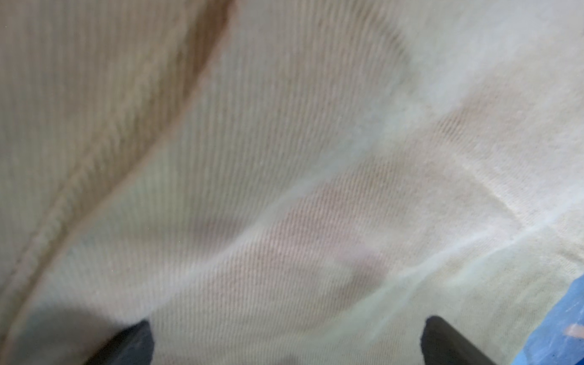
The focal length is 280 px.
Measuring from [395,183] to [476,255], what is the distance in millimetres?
67

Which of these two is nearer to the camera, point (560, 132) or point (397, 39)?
point (397, 39)

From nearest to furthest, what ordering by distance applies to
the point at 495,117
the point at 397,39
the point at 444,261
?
the point at 397,39, the point at 495,117, the point at 444,261

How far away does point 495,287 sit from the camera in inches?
6.05

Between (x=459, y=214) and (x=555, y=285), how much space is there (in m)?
0.118

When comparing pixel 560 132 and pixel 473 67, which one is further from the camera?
pixel 560 132

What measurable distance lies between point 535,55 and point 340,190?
0.225 feet

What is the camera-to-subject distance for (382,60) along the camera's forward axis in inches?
2.75

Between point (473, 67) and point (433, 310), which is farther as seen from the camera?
point (433, 310)

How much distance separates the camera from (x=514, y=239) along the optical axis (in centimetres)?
13.2

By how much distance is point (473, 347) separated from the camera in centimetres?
8.2

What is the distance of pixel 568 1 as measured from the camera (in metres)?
0.079

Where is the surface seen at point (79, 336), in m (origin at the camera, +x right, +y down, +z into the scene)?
(-0.062, 0.042, 0.084)

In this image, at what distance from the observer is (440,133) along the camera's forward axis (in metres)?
0.090

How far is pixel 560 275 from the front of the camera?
0.167m

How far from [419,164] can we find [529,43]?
0.043 metres

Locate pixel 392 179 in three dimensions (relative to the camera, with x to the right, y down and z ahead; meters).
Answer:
(0.033, -0.001, 0.094)

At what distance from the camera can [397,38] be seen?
68 mm

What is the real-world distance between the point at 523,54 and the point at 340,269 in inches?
3.32

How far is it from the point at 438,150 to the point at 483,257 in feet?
0.234

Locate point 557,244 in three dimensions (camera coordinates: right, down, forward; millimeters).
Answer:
(137, 30, 150)

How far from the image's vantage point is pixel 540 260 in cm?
15.3

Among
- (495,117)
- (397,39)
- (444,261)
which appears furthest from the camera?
(444,261)
